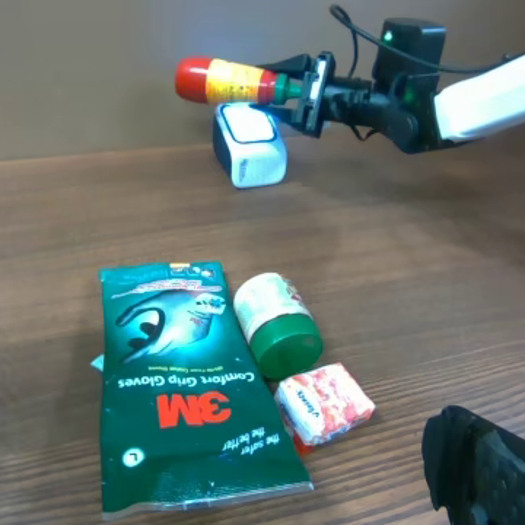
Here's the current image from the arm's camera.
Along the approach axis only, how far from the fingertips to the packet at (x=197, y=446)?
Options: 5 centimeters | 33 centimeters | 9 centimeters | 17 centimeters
17 centimeters
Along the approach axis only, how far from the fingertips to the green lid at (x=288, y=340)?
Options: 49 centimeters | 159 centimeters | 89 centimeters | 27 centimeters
27 centimeters
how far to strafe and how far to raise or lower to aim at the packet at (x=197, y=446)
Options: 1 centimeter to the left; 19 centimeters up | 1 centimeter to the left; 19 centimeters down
1 centimeter to the left; 19 centimeters down
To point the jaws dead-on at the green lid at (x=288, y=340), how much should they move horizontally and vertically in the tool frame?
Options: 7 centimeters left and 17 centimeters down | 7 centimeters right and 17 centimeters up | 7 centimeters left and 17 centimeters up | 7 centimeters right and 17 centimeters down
7 centimeters right and 17 centimeters down
